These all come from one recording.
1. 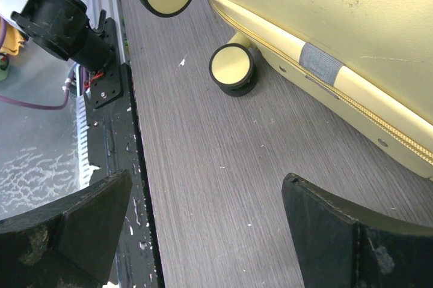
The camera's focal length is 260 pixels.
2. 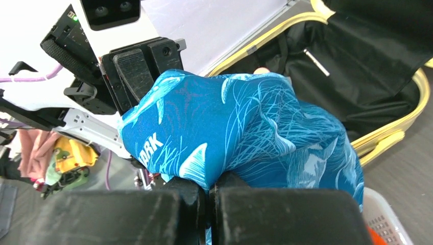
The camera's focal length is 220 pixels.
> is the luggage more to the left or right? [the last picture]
right
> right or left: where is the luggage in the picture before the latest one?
right
